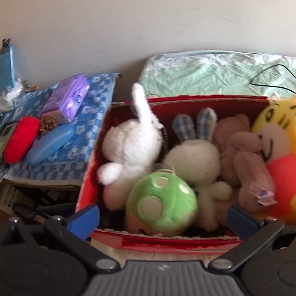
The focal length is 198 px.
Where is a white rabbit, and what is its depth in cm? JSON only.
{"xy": [130, 152], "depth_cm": 22.3}
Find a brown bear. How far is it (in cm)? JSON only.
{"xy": [241, 157], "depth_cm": 21.4}
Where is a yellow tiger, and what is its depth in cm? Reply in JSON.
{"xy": [289, 152], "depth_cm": 19.0}
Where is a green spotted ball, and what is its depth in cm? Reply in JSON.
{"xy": [161, 202], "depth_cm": 18.6}
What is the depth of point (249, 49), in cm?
54.1
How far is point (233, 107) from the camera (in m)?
0.261
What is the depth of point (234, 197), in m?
0.218
